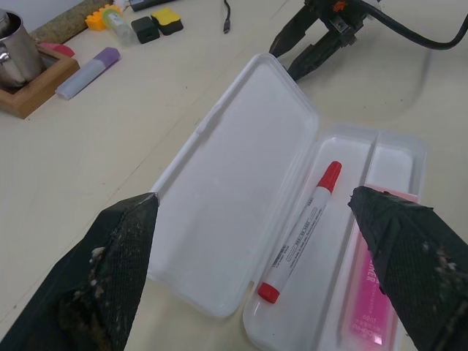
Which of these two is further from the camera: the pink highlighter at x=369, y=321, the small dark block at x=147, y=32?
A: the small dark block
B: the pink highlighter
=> A: the small dark block
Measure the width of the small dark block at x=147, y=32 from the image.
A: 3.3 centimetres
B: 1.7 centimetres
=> A: 3.3 centimetres
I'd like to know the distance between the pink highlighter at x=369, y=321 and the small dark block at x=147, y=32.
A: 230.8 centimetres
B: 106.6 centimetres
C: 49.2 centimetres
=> C: 49.2 centimetres
